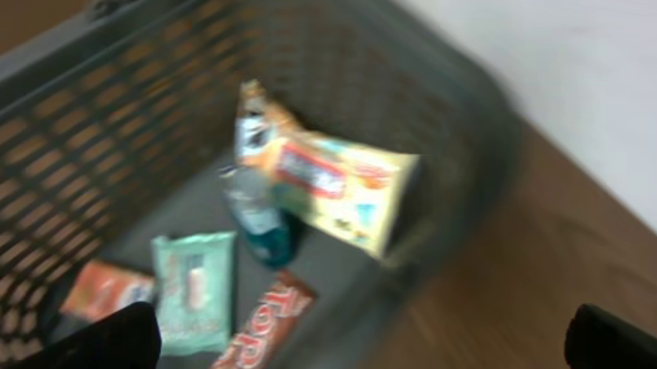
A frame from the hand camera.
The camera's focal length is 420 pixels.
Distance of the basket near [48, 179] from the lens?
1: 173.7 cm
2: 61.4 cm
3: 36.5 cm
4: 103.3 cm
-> 3
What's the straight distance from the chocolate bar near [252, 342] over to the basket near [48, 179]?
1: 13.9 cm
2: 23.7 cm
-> 2
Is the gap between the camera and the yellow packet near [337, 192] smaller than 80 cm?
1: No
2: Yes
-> 2
